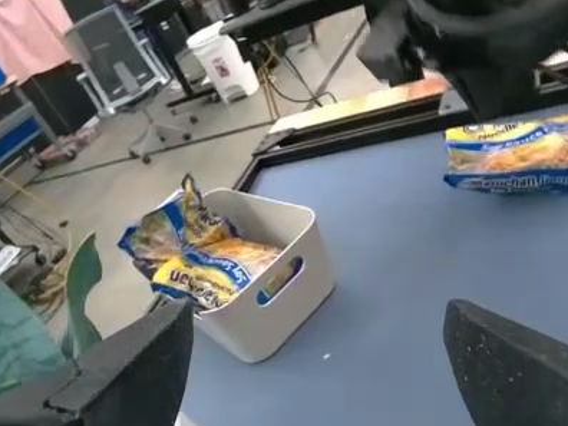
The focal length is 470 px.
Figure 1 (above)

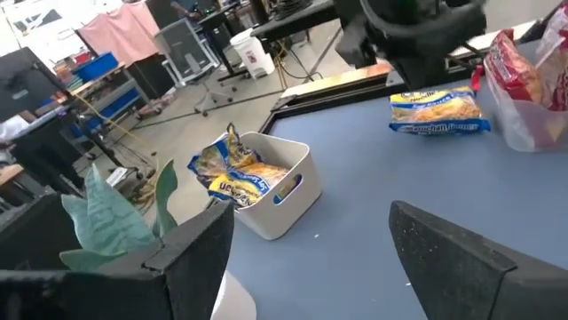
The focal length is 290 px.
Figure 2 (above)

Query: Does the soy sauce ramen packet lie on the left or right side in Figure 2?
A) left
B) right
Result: B) right
